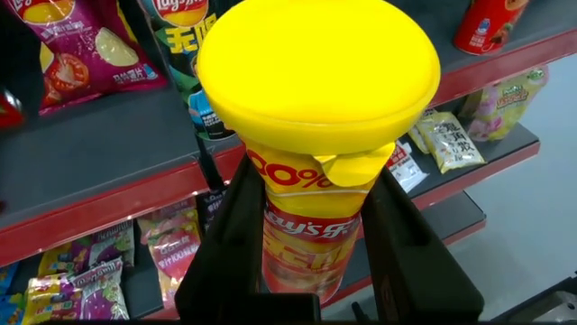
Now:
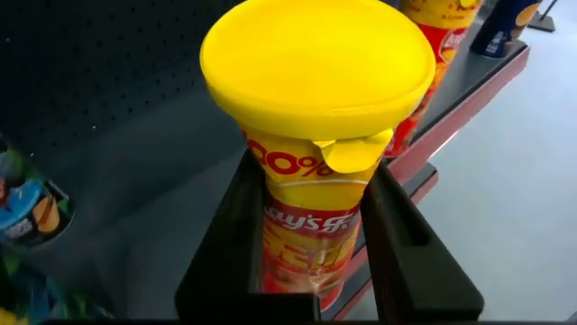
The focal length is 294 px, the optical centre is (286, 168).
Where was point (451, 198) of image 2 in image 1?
[553, 194]
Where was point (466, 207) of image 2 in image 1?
[571, 207]
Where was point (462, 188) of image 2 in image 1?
[572, 187]
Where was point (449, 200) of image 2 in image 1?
[549, 196]
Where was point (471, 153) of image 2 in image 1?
out of view
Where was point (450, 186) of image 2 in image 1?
[555, 182]
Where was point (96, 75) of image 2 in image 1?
out of view
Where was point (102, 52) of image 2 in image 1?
out of view
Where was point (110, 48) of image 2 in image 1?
out of view
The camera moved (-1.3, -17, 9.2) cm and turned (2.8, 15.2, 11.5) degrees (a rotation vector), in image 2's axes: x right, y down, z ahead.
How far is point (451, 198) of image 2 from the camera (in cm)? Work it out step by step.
Match in image 1: (553, 194)
Lens distortion: small
With the camera's turn undone = (553, 194) rotated by (-2.8, -15.2, -11.5) degrees = (438, 165)
Disparity in y = 165 − 198 = -33 px
Pixels from centre = 165 − 168 = -3 px
Depth = (focal length × move down − pixels from centre × move ahead) ÷ disparity = (294 × (-17) − (-3) × 9.2) ÷ (-33) = (-4998 − (-27.6)) ÷ (-33) = -4970.4 ÷ (-33) = 150.6 cm
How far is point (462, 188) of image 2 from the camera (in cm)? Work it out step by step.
Match in image 1: (572, 187)
Lens distortion: small
With the camera's turn undone = (572, 187) rotated by (-2.8, -15.2, -11.5) degrees = (449, 156)
Disparity in y = 156 − 188 = -32 px
Pixels from centre = 156 − 168 = -12 px
Depth = (focal length × move down − pixels from centre × move ahead) ÷ disparity = (294 × (-17) − (-12) × 9.2) ÷ (-32) = (-4998 − (-110.4)) ÷ (-32) = -4887.6 ÷ (-32) = 152.7 cm
